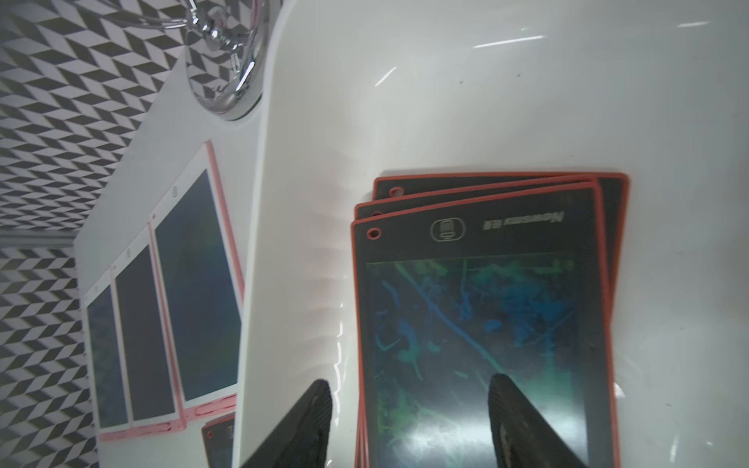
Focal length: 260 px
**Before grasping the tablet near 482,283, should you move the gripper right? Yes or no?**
Yes

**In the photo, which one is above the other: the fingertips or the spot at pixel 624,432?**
The fingertips

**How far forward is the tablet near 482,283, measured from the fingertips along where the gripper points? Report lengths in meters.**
0.049 meters

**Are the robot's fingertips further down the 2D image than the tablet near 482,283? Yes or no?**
Yes

